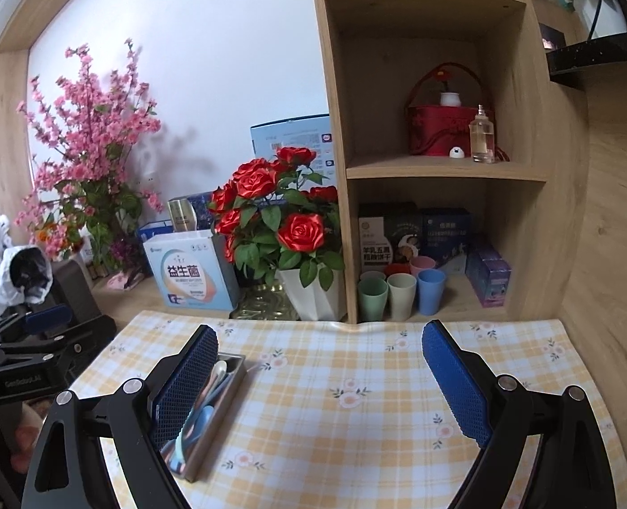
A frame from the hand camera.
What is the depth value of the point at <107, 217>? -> 0.918 m, roughly.
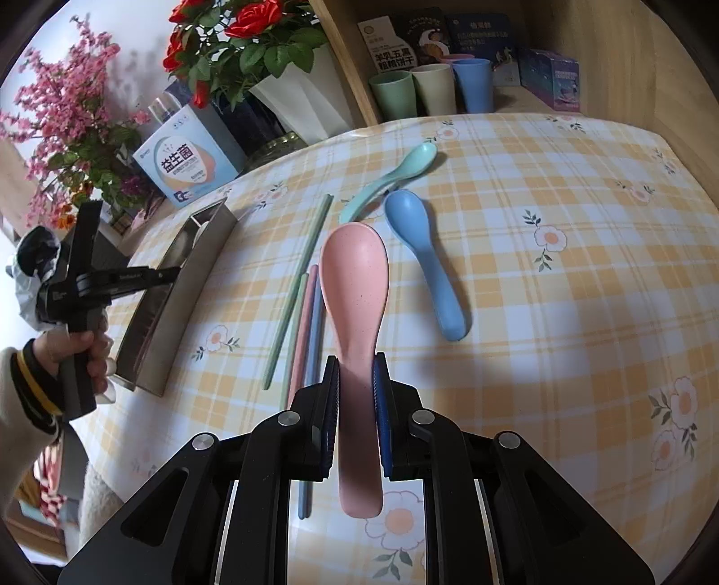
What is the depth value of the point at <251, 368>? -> 0.217 m, roughly.
